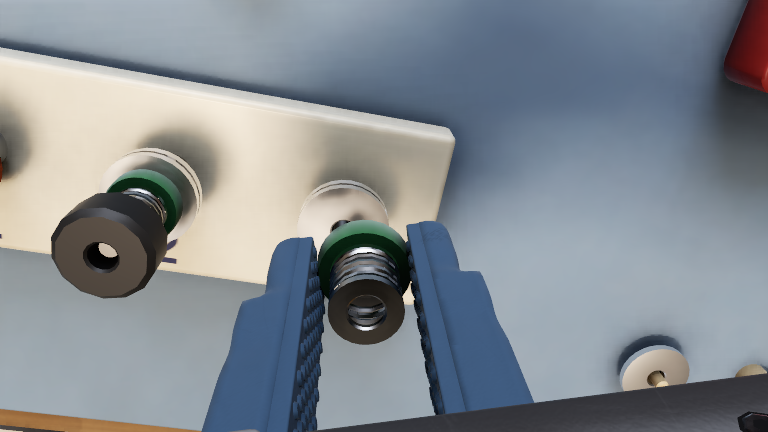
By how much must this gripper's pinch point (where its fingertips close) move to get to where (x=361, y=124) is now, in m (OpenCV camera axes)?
(-0.003, -0.048, 0.072)

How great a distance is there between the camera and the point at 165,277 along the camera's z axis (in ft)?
0.917

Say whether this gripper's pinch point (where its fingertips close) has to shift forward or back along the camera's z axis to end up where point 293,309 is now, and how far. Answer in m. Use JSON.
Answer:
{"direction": "back", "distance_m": 0.037}

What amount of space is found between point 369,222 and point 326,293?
0.072 ft

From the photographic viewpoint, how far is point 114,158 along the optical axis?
23.5 cm

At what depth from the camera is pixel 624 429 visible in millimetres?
70

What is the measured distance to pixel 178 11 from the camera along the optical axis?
234mm

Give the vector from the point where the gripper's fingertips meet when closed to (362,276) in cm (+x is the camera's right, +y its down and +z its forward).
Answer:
(0.0, 0.1, -2.6)

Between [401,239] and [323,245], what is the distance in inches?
0.81

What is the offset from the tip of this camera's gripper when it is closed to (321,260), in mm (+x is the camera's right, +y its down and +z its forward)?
(-11, -1, -9)

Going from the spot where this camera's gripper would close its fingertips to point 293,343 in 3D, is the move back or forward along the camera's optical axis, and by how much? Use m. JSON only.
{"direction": "back", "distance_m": 0.048}

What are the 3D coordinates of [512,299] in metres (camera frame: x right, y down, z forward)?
(0.063, 0.041, 0.294)

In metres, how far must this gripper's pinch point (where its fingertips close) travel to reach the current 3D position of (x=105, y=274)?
0.077

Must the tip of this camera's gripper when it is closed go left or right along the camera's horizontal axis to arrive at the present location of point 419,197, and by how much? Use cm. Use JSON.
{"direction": "right", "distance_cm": 2.0}

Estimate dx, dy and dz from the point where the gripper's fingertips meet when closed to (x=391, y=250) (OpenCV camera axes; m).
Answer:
(0.007, -0.004, -0.009)

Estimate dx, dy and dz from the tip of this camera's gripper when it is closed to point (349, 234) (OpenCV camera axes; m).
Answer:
(-0.003, -0.008, -0.011)

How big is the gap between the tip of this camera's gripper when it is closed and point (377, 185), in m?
0.086

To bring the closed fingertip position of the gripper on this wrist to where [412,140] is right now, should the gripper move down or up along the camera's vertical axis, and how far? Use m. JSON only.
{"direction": "up", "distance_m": 0.042}

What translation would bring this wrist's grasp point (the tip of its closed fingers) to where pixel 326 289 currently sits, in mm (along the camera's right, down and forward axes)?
(-10, 7, -5)
